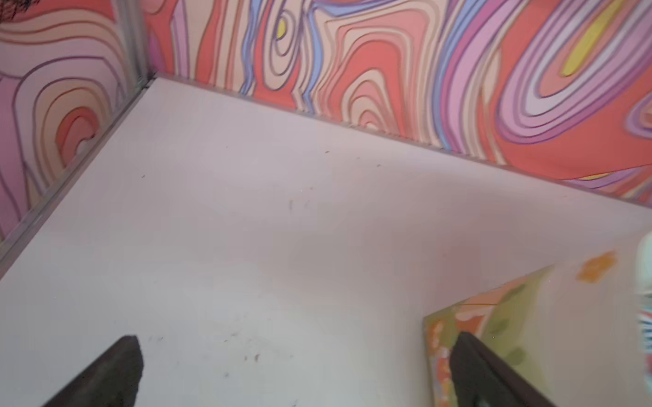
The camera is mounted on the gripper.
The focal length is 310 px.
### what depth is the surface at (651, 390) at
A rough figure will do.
About 17 cm.

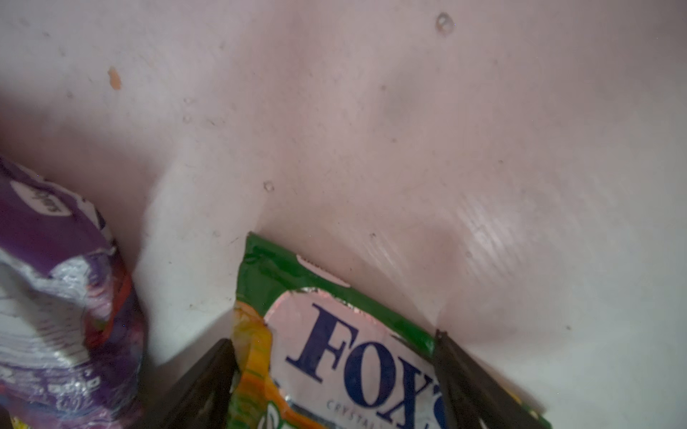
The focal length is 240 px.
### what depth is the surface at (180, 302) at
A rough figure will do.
About 12 cm.

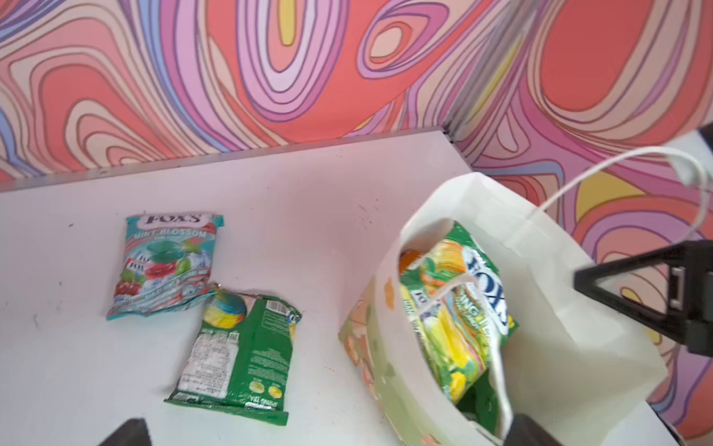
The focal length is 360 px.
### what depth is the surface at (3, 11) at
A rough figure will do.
About 37 cm.

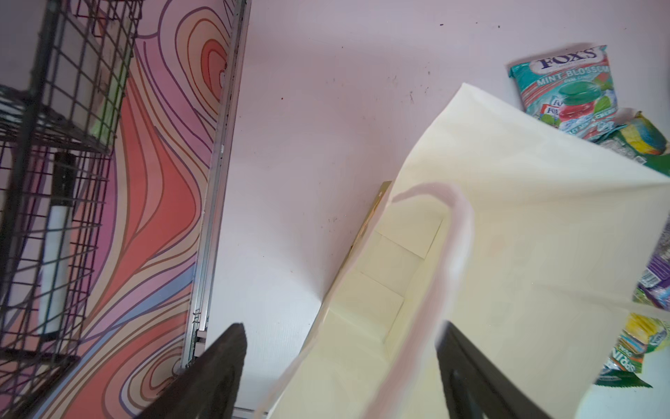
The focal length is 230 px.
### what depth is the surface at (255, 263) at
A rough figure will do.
About 39 cm.

